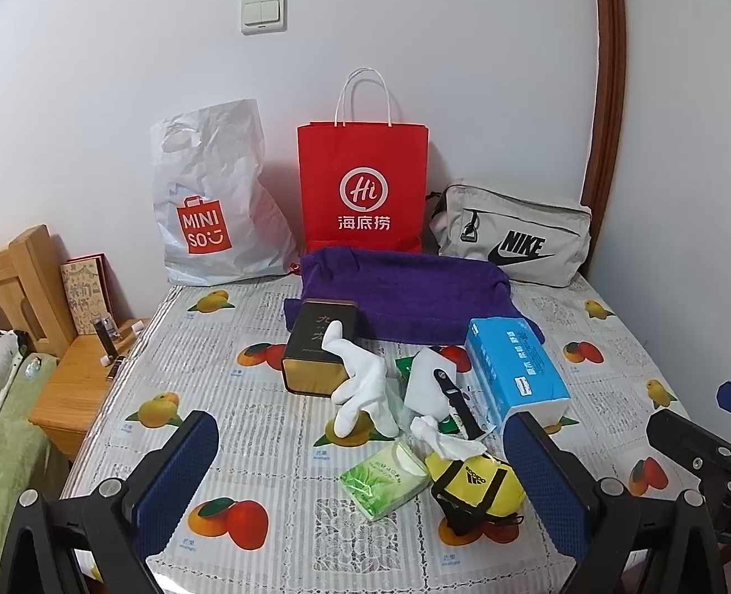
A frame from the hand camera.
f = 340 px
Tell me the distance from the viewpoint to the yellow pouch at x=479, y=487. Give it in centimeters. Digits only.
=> 27.9
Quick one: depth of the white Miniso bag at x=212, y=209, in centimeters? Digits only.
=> 49.3
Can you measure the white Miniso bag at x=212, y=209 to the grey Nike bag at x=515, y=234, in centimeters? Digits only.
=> 54.8
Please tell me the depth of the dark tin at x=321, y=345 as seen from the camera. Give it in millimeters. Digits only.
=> 390
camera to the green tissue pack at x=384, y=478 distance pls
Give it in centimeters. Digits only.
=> 28.2
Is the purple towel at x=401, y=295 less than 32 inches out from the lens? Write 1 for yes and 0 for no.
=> 1
